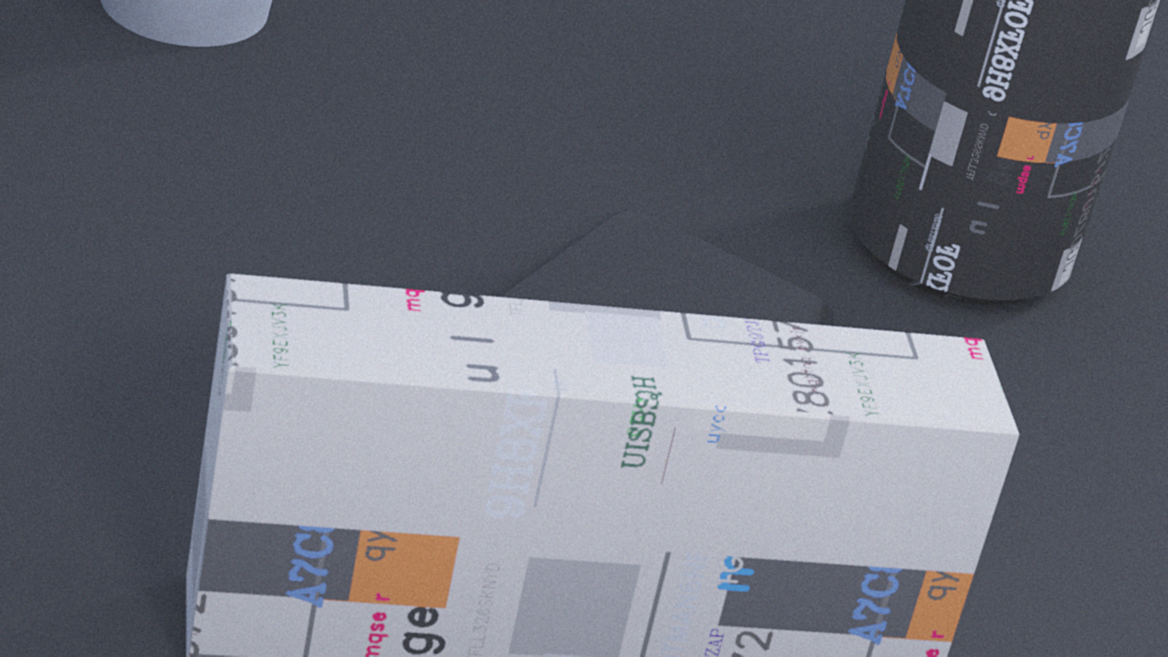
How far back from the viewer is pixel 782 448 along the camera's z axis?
2.223 feet

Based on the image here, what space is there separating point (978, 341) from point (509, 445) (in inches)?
4.76

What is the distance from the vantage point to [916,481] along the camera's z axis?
0.687 metres

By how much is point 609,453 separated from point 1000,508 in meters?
0.179

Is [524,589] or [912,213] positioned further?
[912,213]

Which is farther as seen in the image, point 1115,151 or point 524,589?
point 1115,151

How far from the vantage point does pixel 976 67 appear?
2.789 ft

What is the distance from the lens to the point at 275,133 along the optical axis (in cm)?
90.6

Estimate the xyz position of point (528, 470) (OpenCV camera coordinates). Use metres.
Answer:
(-0.013, 0.032, 0.673)

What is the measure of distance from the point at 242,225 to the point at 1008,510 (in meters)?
0.234

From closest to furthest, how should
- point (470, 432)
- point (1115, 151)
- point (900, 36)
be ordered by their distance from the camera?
point (470, 432) → point (900, 36) → point (1115, 151)

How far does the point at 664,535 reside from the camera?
0.689 meters

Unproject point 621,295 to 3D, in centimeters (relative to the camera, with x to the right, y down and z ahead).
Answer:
(1.1, -1.0, 85.2)

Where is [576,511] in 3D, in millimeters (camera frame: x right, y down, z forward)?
(-2, 42, 682)

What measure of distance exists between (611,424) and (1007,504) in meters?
0.186

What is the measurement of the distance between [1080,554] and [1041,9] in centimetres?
15.4

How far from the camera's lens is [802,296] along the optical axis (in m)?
0.869

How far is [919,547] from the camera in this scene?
699mm

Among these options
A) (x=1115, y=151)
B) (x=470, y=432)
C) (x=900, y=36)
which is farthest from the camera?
(x=1115, y=151)

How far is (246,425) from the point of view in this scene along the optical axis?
65.7 centimetres

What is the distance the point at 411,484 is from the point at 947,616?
13.7cm

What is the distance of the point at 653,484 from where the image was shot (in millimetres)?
679

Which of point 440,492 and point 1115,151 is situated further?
point 1115,151
